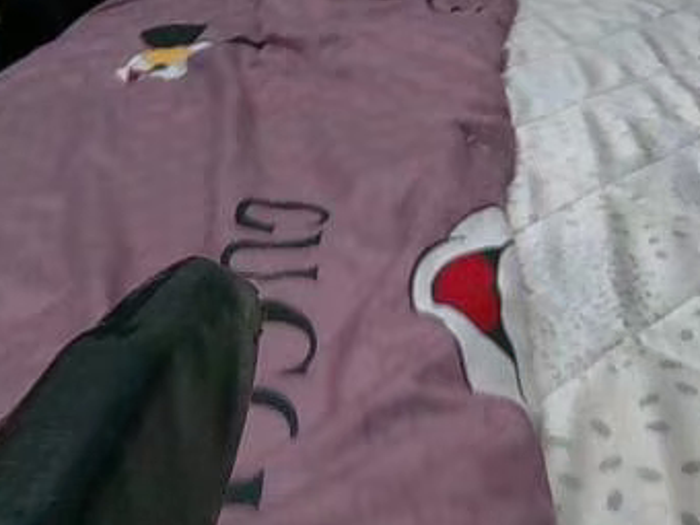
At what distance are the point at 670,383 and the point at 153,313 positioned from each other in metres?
0.256

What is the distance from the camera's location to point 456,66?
554 mm

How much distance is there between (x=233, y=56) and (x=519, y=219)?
0.311 m

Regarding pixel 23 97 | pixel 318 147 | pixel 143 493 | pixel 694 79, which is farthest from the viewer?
pixel 23 97

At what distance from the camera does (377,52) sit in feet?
1.929

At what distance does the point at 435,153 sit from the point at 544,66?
0.250m

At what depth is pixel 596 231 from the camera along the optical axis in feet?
1.312

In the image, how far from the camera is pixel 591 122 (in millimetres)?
517

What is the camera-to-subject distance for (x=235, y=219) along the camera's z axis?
39.1 cm

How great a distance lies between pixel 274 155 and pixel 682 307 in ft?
0.755

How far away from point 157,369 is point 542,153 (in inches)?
17.24

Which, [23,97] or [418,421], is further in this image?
[23,97]

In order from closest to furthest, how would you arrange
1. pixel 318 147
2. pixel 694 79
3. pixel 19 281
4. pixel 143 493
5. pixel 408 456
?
pixel 143 493, pixel 408 456, pixel 19 281, pixel 318 147, pixel 694 79

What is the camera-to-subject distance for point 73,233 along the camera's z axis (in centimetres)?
41.7

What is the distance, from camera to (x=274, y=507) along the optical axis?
0.774ft

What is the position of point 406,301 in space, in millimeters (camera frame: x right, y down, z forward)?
(21, 14, 304)

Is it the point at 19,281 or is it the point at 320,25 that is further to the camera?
the point at 320,25

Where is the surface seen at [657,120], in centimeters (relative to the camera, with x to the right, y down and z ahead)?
(19.3, -9.0, 50.8)

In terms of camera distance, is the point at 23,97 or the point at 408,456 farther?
the point at 23,97

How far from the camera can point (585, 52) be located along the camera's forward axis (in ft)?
2.111

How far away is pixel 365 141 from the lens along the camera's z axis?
0.457 meters

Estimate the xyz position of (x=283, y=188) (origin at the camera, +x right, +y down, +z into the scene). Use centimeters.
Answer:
(-3.1, -3.6, 41.8)
